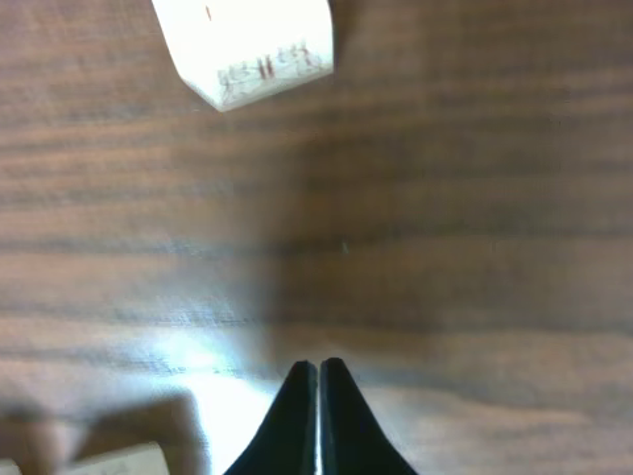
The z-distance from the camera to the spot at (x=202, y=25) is 0.078 meters.
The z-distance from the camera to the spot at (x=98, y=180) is 0.110 meters.
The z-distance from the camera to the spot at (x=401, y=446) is 0.113 meters.
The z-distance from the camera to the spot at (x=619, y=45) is 0.103 meters.
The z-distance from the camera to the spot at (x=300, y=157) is 0.108 meters.
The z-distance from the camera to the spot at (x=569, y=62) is 0.104 meters.
